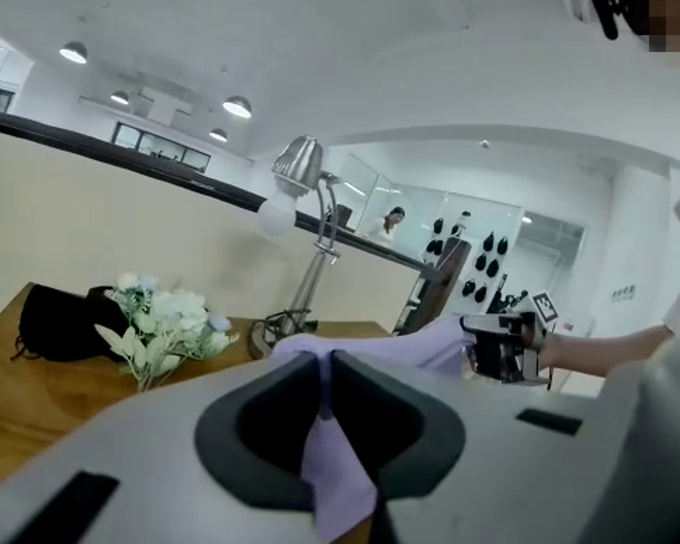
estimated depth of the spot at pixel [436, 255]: 336.3 centimetres
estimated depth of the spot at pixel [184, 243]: 33.7 centimetres
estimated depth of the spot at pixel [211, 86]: 279.0 centimetres
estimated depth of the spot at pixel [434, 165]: 345.1 centimetres
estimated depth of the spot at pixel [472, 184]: 297.2 centimetres
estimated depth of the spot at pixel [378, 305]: 82.3 centimetres
